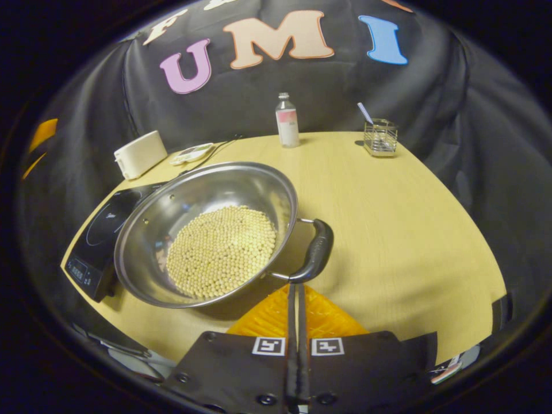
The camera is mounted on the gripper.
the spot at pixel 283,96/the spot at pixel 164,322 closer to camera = The spot at pixel 164,322.
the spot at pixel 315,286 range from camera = 20 cm.
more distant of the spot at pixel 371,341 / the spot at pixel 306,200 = The spot at pixel 306,200.
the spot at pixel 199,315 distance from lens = 18 cm.
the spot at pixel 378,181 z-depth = 34 cm.
